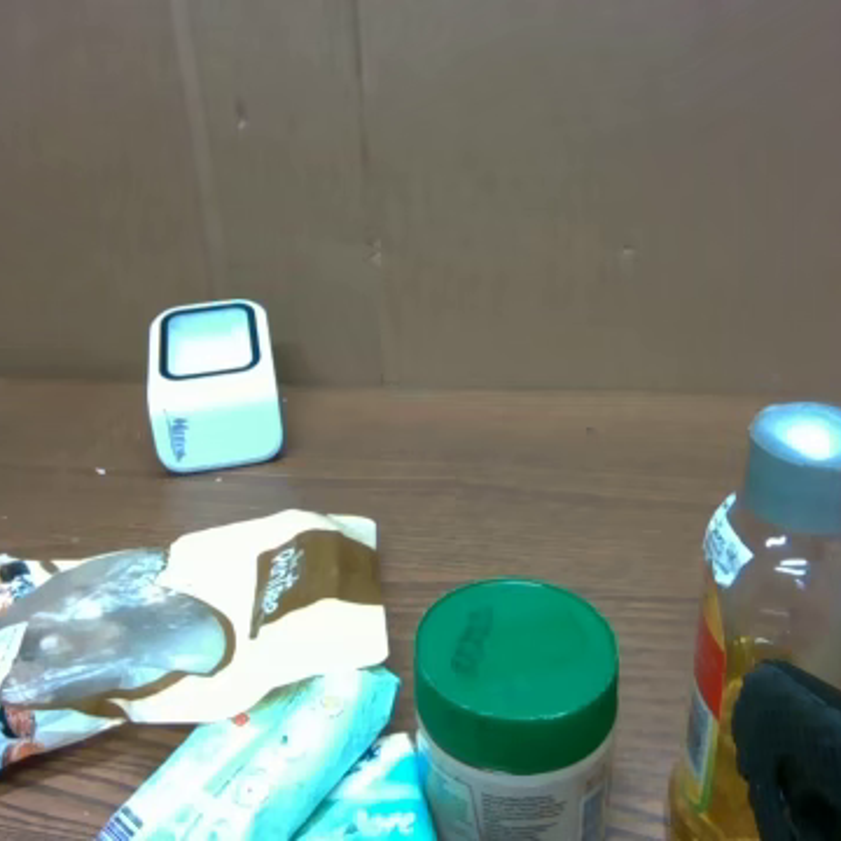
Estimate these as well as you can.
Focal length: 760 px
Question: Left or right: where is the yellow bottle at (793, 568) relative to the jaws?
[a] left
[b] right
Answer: [b] right

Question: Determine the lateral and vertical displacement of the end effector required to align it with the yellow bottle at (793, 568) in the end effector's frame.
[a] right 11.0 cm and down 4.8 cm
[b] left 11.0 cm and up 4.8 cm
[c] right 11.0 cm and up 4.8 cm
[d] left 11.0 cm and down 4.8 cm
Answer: [a] right 11.0 cm and down 4.8 cm

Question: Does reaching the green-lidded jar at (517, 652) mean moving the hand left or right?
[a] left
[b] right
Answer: [b] right

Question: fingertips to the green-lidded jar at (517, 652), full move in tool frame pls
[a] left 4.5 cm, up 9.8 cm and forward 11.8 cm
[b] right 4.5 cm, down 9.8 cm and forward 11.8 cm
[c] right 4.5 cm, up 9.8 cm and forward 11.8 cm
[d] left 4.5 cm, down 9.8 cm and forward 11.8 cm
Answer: [b] right 4.5 cm, down 9.8 cm and forward 11.8 cm

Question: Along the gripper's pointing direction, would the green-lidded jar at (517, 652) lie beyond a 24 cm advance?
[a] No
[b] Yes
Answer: [a] No

